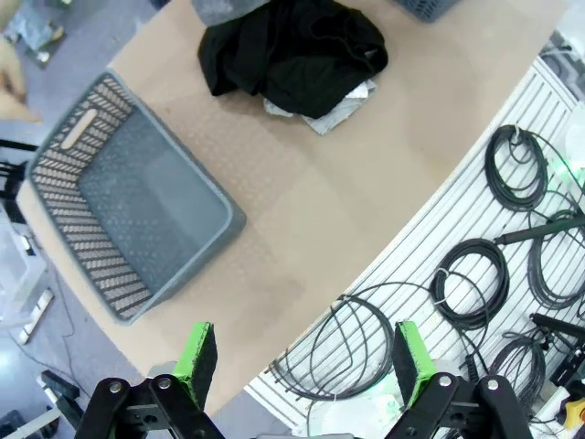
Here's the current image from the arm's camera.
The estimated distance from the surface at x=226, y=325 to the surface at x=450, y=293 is 43.2 cm.
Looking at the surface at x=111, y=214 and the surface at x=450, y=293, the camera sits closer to the surface at x=111, y=214.
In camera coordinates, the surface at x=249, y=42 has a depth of 39.8 cm.
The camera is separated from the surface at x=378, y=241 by 47.5 cm.
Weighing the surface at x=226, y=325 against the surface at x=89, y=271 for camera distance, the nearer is the surface at x=89, y=271.
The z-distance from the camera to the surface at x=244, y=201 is 49.4 cm.
